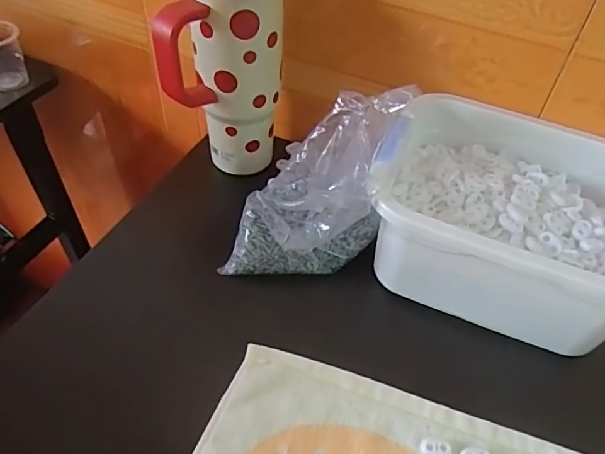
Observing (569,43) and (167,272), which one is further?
(167,272)

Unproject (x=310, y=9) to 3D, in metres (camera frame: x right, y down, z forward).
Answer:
(0.008, -0.225, 0.500)

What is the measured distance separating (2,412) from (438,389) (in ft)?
1.268

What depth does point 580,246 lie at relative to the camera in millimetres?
397

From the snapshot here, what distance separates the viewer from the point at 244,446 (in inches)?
13.82

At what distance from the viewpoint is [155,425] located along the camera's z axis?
1.726 feet

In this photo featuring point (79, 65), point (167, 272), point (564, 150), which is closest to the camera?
point (564, 150)

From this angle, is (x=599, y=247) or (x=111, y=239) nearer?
(x=599, y=247)

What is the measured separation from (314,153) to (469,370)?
26.3 centimetres

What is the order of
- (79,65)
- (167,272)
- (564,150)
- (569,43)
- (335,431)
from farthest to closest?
1. (79,65)
2. (167,272)
3. (564,150)
4. (569,43)
5. (335,431)

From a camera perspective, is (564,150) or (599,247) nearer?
(599,247)

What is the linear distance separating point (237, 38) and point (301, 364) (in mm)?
288

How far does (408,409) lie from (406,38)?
34.4 cm

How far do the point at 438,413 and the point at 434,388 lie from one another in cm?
10.6

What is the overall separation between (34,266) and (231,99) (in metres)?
0.532

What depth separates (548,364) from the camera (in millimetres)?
444

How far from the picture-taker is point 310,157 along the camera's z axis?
0.445 m

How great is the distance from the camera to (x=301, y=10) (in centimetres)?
50.4

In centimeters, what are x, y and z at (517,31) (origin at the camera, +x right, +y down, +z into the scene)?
(19.1, -17.3, 41.6)

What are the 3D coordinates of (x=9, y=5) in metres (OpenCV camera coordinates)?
(-0.412, -0.312, 0.705)

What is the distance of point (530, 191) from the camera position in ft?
1.368

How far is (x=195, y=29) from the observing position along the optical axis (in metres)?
0.446

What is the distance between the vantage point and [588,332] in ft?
1.237
